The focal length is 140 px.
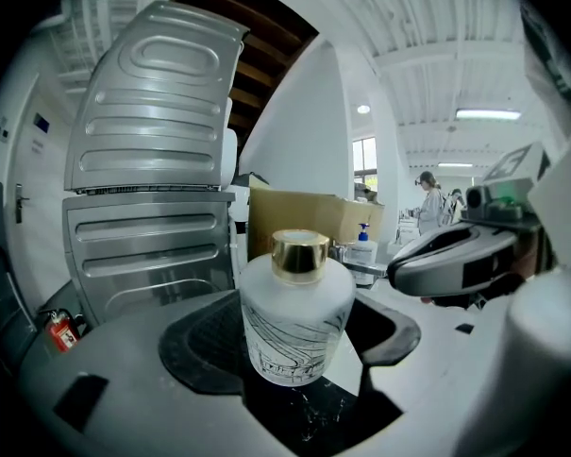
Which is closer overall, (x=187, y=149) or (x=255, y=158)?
(x=187, y=149)

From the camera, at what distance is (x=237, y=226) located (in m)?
1.106

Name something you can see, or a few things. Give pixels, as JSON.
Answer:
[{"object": "bottle", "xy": [294, 309]}]

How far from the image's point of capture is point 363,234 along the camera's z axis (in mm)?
408

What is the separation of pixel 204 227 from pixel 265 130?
1.550m

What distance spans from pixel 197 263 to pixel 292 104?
5.082ft

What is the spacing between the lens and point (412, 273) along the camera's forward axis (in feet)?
0.256

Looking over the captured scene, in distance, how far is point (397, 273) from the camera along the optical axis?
3.45 inches

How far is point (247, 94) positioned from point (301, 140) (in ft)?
2.799

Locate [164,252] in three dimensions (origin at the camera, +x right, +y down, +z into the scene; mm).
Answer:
(-333, 69, 326)

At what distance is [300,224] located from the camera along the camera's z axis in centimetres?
47.5

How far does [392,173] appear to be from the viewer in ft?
4.140

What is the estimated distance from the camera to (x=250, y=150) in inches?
67.51

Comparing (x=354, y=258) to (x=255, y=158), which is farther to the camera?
(x=255, y=158)

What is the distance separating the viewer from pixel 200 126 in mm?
332

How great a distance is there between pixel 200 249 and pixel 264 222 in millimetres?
294

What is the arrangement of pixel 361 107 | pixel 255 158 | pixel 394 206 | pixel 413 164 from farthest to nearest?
pixel 413 164, pixel 361 107, pixel 255 158, pixel 394 206

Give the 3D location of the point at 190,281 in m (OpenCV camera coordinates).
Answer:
(-0.290, 0.164, 0.378)
